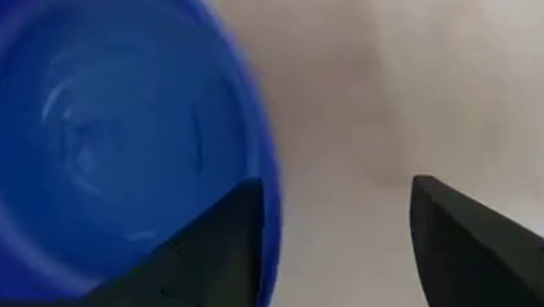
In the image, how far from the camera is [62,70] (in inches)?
4.94

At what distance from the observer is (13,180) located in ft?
0.44

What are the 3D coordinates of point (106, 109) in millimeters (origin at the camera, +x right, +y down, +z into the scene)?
(-42, -11, 128)

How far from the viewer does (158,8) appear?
0.12 meters

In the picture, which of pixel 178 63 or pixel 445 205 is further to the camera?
pixel 178 63

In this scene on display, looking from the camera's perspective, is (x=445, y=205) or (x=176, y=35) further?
(x=176, y=35)

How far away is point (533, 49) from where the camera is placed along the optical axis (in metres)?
0.12

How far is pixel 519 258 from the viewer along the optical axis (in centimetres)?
6.9

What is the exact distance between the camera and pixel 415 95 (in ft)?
0.42

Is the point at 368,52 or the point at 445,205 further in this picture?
the point at 368,52

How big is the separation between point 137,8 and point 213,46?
0.02m

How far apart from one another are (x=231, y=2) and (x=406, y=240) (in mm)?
80

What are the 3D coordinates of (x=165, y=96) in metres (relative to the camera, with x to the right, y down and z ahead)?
(-0.026, -0.014, 0.125)

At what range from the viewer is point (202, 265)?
0.07m

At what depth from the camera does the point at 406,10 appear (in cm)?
12.4

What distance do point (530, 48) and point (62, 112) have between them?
11.8 centimetres

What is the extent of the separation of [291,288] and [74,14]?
0.311ft

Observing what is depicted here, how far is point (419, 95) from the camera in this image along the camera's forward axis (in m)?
0.13

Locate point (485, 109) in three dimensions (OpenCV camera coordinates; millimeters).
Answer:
(54, -11, 126)

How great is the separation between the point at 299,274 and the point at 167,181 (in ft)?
0.16

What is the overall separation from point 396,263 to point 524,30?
70 mm
